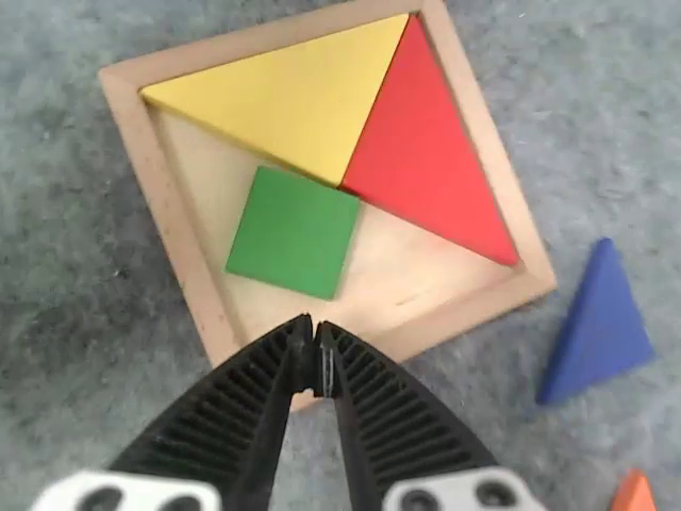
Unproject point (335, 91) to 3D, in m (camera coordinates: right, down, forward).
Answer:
(-0.005, -0.056, 0.164)

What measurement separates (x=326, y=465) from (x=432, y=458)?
0.088 metres

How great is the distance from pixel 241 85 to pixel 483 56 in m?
0.097

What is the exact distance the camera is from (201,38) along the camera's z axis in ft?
0.547

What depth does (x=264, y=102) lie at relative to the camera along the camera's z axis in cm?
15.8

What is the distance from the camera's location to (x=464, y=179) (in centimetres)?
17.2

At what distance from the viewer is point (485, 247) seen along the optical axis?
171 millimetres

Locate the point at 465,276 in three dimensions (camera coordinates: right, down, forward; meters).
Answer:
(0.041, 0.007, 0.174)

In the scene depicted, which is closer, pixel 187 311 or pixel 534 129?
pixel 187 311

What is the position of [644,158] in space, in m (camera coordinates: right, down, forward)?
(0.121, -0.041, 0.200)

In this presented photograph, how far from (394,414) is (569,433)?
116mm

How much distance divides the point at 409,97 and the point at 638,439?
15.4cm

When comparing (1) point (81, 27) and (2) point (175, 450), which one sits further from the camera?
(1) point (81, 27)

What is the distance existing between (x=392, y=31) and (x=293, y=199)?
0.072 metres

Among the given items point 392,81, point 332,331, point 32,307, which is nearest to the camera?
point 332,331

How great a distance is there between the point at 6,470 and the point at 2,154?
0.314 feet

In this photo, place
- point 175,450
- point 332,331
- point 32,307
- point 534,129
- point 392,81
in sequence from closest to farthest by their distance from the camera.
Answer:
point 175,450 < point 332,331 < point 32,307 < point 392,81 < point 534,129

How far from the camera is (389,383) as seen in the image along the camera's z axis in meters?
0.102

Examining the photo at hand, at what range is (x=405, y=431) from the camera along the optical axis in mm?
91

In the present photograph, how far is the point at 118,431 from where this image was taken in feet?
0.487

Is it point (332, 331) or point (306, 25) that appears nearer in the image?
point (332, 331)

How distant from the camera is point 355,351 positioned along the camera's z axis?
0.384 ft

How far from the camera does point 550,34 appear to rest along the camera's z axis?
198 millimetres
